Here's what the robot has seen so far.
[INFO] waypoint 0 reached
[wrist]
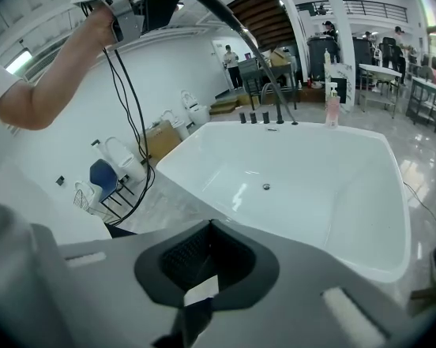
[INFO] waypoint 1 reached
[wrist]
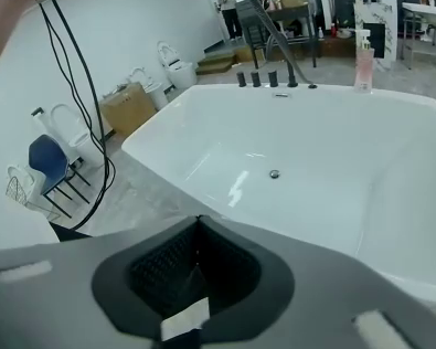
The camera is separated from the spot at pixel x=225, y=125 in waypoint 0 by 102.6 cm.
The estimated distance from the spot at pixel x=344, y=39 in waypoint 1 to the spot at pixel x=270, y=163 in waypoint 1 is 234.5 cm.
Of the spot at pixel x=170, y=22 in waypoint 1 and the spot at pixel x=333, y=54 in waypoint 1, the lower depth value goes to the spot at pixel x=333, y=54 in waypoint 1.
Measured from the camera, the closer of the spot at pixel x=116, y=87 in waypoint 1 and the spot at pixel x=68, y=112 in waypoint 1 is the spot at pixel x=68, y=112 in waypoint 1.
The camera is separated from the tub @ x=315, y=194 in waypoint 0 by 74.7 cm.
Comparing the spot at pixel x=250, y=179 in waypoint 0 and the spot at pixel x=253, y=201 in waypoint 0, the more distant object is the spot at pixel x=250, y=179 in waypoint 0.
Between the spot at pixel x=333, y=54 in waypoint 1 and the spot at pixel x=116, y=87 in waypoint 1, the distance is 348.8 cm.
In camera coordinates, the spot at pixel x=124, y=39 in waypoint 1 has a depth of 196.5 cm.
